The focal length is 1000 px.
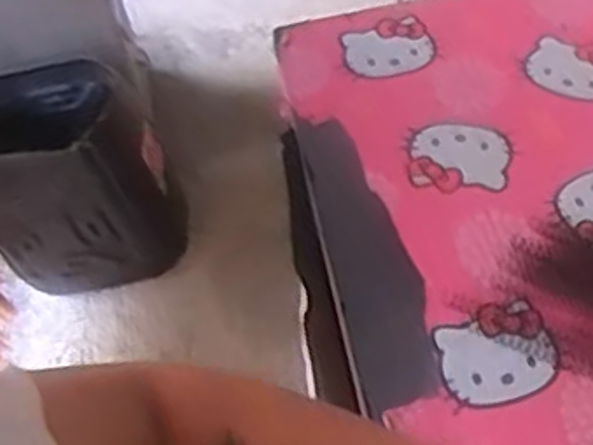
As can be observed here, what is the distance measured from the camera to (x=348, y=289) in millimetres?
724

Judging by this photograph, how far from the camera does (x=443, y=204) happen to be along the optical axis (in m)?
0.76

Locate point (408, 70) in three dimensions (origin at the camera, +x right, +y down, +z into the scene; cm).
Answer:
(9.6, -13.1, 85.6)

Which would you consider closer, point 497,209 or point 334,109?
point 497,209

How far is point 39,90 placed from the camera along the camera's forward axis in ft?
5.87

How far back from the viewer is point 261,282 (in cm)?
208.2

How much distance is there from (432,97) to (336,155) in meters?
0.10

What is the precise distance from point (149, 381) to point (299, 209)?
0.36 metres

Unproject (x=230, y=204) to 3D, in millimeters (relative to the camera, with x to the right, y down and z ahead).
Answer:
(-127, -38, 2031)

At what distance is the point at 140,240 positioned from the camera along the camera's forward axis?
181.1cm

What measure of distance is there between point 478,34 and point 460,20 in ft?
0.08

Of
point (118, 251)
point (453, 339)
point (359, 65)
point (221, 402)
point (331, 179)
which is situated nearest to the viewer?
point (221, 402)

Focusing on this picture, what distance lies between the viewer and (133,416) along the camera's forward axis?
0.42 m

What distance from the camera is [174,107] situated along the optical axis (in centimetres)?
197.3

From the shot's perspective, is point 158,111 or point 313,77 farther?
point 158,111

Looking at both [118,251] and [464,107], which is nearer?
[464,107]

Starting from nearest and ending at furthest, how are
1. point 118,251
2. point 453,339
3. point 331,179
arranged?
point 453,339 → point 331,179 → point 118,251

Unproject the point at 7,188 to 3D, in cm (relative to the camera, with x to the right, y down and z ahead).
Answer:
(-44.0, -5.7, 165.0)

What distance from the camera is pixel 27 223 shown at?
1.70 m

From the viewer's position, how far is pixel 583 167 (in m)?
0.76

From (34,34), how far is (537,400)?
130.6 centimetres

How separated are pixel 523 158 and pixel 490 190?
0.141ft

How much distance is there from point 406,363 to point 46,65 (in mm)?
1249
